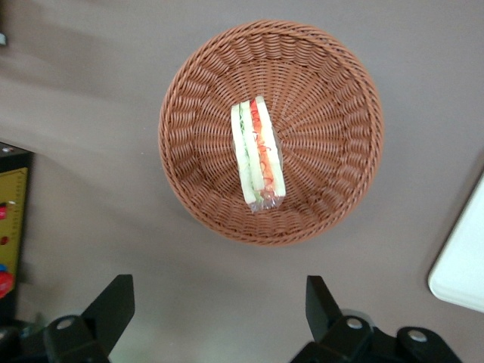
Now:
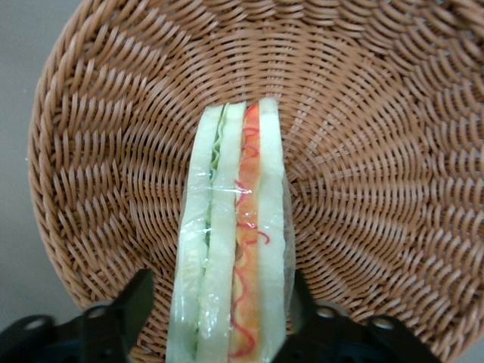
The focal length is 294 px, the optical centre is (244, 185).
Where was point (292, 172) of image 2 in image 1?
[277, 127]
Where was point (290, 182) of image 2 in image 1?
[277, 132]
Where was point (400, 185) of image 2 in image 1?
[328, 122]
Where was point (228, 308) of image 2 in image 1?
[260, 173]
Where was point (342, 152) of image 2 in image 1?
[297, 113]
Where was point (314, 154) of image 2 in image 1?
[285, 116]
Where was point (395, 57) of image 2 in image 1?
[311, 66]
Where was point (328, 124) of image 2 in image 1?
[288, 101]
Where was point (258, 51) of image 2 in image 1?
[249, 75]
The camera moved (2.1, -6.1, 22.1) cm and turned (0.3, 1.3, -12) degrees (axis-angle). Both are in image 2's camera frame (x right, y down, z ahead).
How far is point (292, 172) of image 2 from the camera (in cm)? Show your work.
Match in image 1: (277, 127)
Lens distortion: small
Corrected for the turn = (277, 127) rotated by (-0.3, -1.3, 12) degrees = (281, 136)
Parallax in y = 136 - 172 = -36 px
Pixels from centre = 136 - 185 = -49 px
Depth = (focal length × move down - pixels from centre × move ahead) / parallax = (294 × (-6.1) - (-49) × 22.1) / (-36) = (-1793.4 - (-1082.9)) / (-36) = -710.5 / (-36) = 19.7 cm
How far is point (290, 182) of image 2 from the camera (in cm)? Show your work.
Match in image 1: (277, 132)
Lens distortion: small
Corrected for the turn = (277, 132) rotated by (-0.3, -1.3, 12) degrees = (280, 141)
Parallax in y = 141 - 182 = -41 px
Pixels from centre = 141 - 185 = -44 px
Depth = (focal length × move down - pixels from centre × move ahead) / parallax = (294 × (-6.1) - (-44) × 22.1) / (-41) = (-1793.4 - (-972.4)) / (-41) = -821 / (-41) = 20.0 cm
